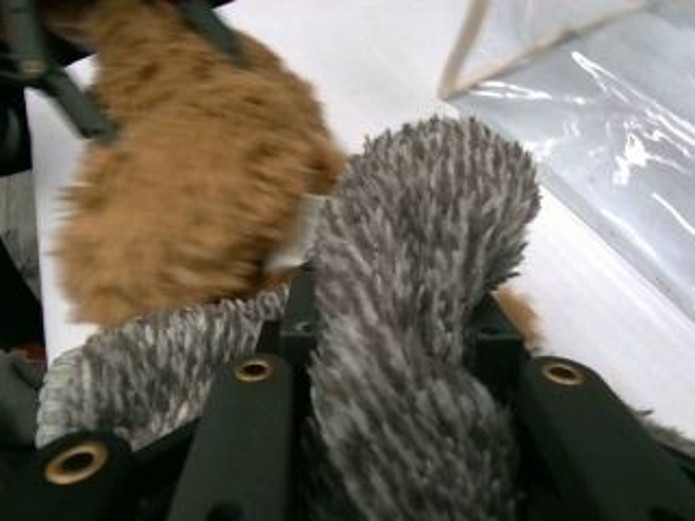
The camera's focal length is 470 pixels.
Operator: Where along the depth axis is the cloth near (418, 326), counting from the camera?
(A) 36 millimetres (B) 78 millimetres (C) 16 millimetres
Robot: B
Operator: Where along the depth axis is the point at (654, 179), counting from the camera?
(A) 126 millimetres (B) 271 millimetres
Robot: B
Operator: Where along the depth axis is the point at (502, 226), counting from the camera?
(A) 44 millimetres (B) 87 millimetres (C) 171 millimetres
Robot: B
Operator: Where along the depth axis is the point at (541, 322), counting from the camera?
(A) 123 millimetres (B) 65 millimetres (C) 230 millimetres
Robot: C
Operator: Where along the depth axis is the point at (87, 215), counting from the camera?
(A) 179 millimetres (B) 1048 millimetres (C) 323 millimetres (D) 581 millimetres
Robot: A
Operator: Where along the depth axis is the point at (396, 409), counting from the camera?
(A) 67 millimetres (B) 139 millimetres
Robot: A
